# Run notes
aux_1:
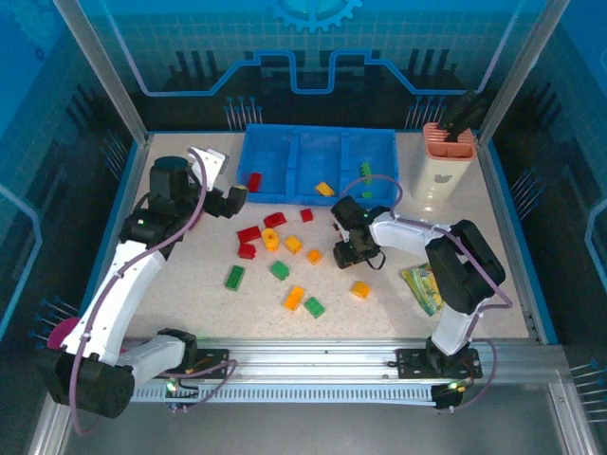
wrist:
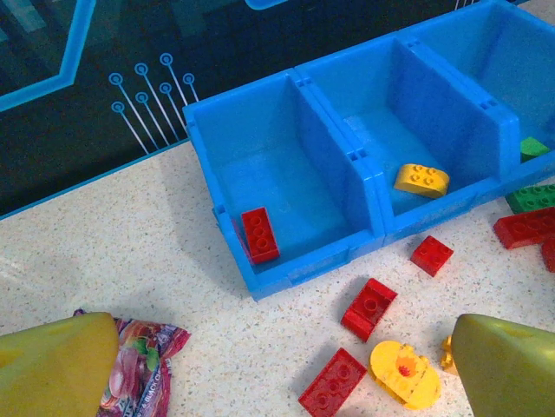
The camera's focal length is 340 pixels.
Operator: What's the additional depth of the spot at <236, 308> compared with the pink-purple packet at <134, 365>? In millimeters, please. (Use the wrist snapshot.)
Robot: 61
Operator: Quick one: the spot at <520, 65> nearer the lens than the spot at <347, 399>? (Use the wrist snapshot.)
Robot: No
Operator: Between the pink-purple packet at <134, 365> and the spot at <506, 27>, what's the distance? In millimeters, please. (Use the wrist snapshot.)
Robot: 615
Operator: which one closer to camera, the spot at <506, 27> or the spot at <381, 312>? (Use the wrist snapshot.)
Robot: spot at <381, 312>
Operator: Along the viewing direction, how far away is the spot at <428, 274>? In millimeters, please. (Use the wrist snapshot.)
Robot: 376
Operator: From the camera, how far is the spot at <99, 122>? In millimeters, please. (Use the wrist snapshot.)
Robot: 495
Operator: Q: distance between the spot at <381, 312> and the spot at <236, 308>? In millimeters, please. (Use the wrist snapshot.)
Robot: 160
